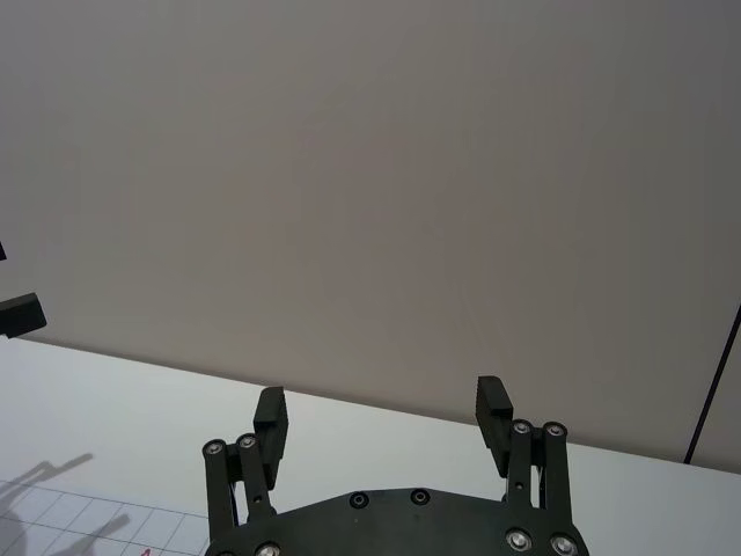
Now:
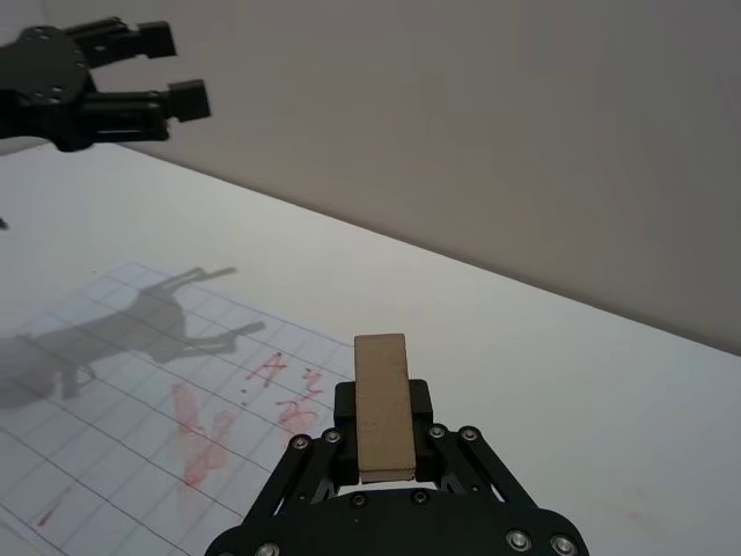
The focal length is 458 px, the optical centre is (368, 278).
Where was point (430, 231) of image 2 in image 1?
[299, 374]
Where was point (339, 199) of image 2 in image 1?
[205, 354]
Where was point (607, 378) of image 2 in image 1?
[479, 494]
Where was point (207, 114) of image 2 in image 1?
[44, 324]
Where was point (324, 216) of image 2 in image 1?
[191, 373]
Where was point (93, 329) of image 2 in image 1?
out of view
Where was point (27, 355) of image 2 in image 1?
out of view
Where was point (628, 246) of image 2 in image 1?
[471, 364]
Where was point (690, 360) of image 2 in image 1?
hidden
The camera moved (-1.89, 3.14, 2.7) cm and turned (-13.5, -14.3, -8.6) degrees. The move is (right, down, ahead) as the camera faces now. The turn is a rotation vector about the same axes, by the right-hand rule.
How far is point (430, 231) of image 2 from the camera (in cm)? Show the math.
Same point in image 1: (299, 374)
Lens distortion: small
Corrected for the turn = (299, 374) rotated by (13.5, 14.3, 8.6) degrees = (409, 262)
Parallax in y = 262 - 231 = 31 px
Pixels from centre = 262 - 278 = -16 px
Depth = (focal length · move down - pixels from centre · move ahead) / parallax = (458 · 3.14 - (-16) · 2.7) / 31 = (1438.12 - (-43.2)) / 31 = 1481.32 / 31 = 47.8 cm
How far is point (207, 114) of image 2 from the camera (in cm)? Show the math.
Same point in image 1: (44, 324)
Lens distortion: small
Corrected for the turn = (44, 324) rotated by (13.5, 14.3, 8.6) degrees = (194, 181)
Parallax in y = 181 - 114 = 67 px
Pixels from centre = 181 - 278 = -97 px
Depth = (focal length · move down - pixels from centre · move ahead) / parallax = (458 · 3.14 - (-97) · 2.7) / 67 = (1438.12 - (-261.9)) / 67 = 1700.02 / 67 = 25.4 cm
